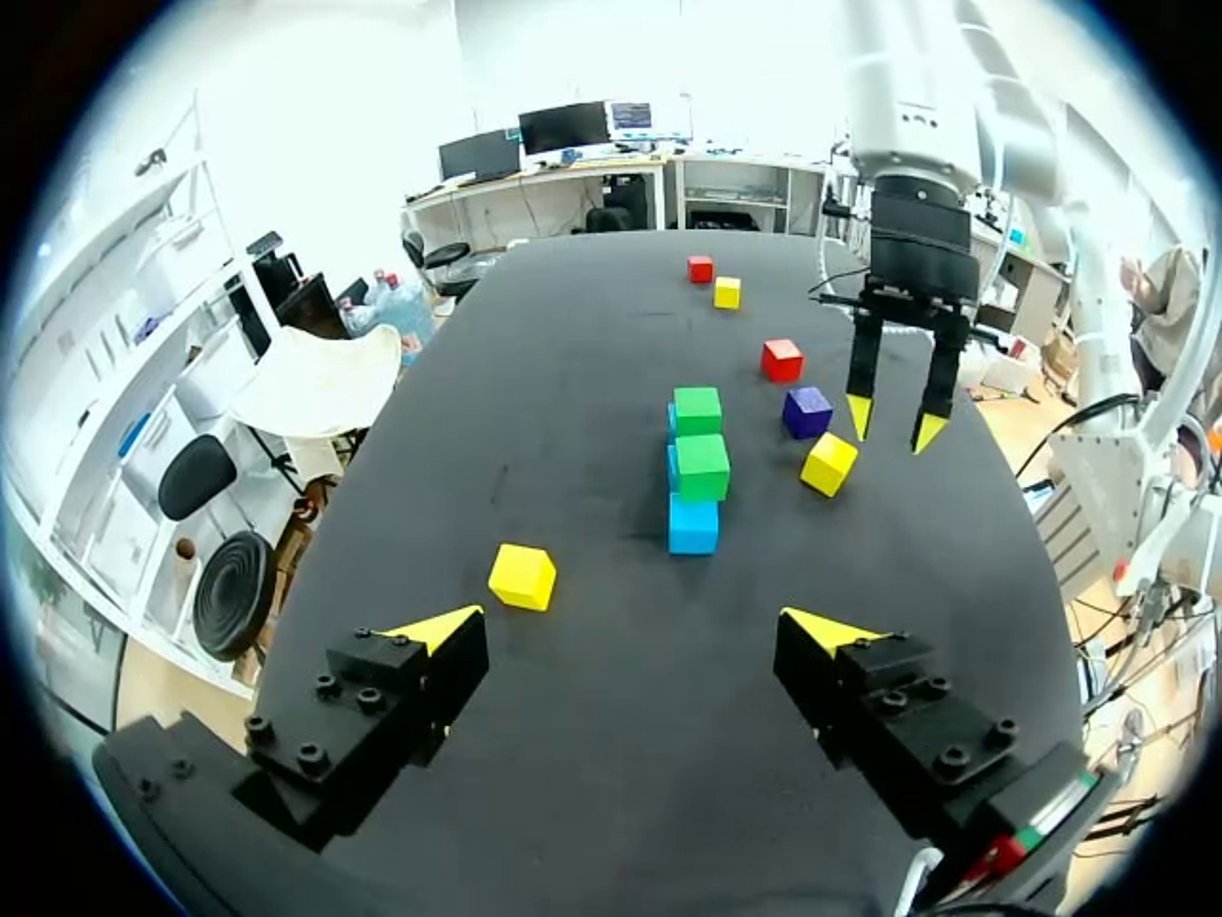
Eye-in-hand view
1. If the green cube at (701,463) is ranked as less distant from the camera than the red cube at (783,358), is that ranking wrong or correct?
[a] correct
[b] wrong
a
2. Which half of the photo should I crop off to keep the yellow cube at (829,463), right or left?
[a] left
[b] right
a
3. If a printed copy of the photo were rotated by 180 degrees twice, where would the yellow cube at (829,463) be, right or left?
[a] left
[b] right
b
